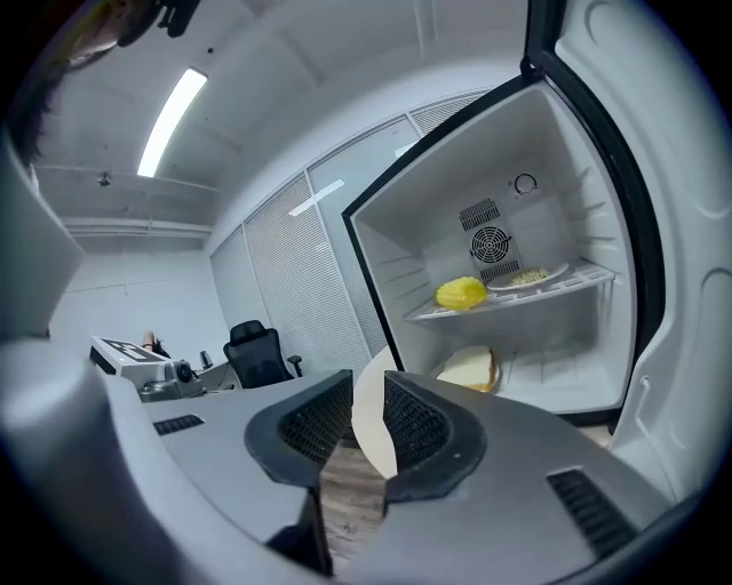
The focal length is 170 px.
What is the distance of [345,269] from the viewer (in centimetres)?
147.9

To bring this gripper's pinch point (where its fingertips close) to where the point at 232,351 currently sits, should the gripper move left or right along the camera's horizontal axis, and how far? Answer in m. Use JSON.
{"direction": "left", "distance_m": 1.196}

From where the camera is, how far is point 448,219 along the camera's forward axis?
1.253 ft

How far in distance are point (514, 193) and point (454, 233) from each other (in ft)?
0.528

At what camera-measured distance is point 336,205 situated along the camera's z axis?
143.6 centimetres

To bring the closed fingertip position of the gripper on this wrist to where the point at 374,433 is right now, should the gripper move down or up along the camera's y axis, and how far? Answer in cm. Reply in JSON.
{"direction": "down", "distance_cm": 27.0}

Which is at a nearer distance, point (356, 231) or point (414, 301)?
point (356, 231)

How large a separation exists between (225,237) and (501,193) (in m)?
2.976

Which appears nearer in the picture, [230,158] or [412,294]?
[412,294]

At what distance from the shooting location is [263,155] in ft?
5.418

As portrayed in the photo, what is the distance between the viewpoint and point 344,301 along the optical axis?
151.5cm

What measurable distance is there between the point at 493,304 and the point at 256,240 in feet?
7.464

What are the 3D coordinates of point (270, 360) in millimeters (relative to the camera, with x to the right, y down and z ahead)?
(-894, 667, 1420)

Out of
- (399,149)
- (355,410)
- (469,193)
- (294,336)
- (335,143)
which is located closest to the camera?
(469,193)

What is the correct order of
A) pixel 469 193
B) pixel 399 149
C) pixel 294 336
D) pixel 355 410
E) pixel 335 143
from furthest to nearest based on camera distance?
pixel 294 336, pixel 335 143, pixel 399 149, pixel 355 410, pixel 469 193

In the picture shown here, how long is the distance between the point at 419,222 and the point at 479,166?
8.21 inches

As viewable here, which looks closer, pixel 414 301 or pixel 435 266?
pixel 414 301

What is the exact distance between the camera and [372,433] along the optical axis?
0.321 m

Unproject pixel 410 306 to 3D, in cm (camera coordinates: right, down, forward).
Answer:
(9.7, 4.0, 37.7)

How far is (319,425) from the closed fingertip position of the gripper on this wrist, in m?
0.042

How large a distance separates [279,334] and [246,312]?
0.661 meters

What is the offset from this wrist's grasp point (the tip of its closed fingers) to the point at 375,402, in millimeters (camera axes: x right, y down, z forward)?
(33, 266, 326)

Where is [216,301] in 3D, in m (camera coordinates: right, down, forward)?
(-2.427, 0.196, 2.279)

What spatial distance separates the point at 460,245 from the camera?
381 millimetres

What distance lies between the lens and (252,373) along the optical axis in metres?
1.300

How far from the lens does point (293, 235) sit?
5.329 ft

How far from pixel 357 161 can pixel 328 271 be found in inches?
40.30
